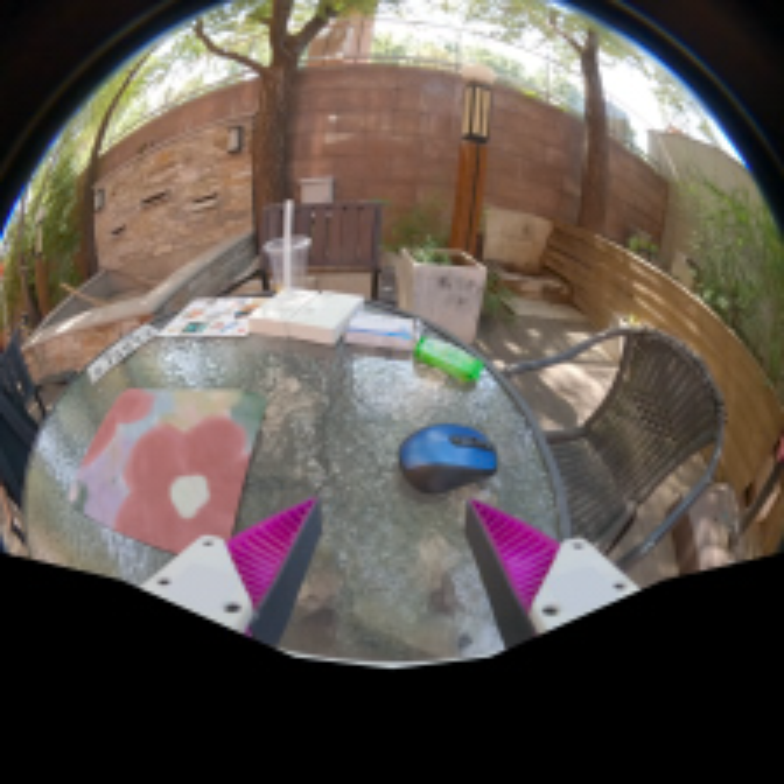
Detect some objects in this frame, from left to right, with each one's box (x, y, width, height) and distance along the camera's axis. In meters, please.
- floral mouse pad: [70, 388, 196, 165]; 0.235 m
- white book: [161, 298, 101, 42]; 0.488 m
- white book: [248, 290, 70, 46]; 0.430 m
- clear plastic cup: [262, 234, 50, 56]; 0.479 m
- brown wooden chair: [262, 203, 120, 95]; 1.054 m
- white book: [287, 290, 77, 53]; 0.435 m
- white book: [343, 312, 73, 38]; 0.429 m
- stone planter: [396, 248, 90, 95]; 1.635 m
- blue computer mouse: [399, 424, 98, 70]; 0.251 m
- green plastic pack: [413, 336, 70, 46]; 0.391 m
- stone planter: [483, 206, 70, 70]; 2.904 m

